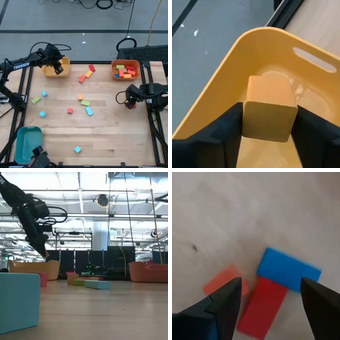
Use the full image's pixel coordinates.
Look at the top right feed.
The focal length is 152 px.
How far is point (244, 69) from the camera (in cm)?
18.3
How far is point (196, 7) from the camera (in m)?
1.34
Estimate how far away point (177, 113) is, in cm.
120.5
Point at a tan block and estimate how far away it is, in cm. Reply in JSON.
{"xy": [269, 109], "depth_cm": 8.2}
